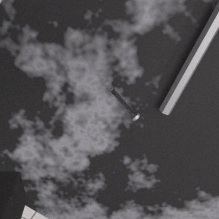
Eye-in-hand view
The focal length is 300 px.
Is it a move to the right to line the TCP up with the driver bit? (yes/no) Yes
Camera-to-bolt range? Approximately 18 centimetres
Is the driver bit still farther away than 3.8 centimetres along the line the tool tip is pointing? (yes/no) Yes
